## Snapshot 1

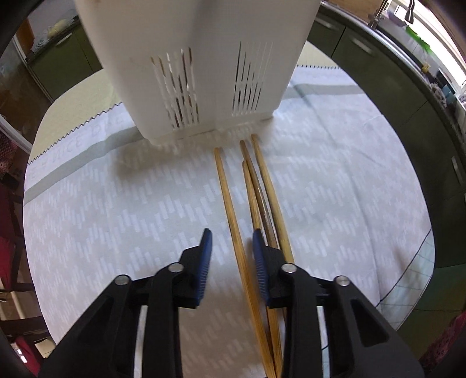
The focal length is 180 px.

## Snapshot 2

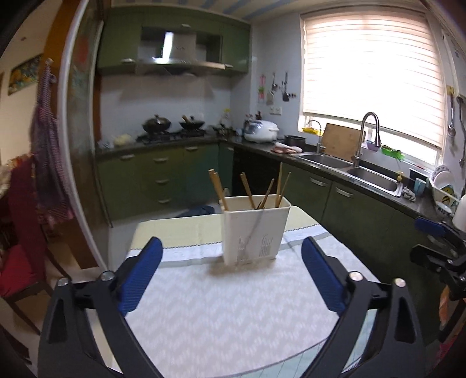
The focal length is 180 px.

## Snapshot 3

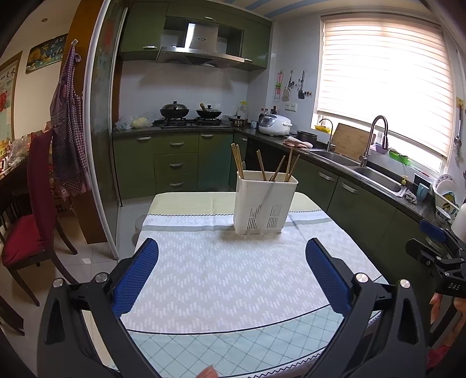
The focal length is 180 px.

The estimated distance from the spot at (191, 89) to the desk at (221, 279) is 223.8 cm.
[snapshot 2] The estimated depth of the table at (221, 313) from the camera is 28.2 cm.
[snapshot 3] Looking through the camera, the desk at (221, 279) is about 33.0 cm away.
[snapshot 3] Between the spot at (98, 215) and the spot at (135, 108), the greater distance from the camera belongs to the spot at (135, 108).
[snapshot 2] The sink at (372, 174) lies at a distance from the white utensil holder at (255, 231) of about 112.7 cm.
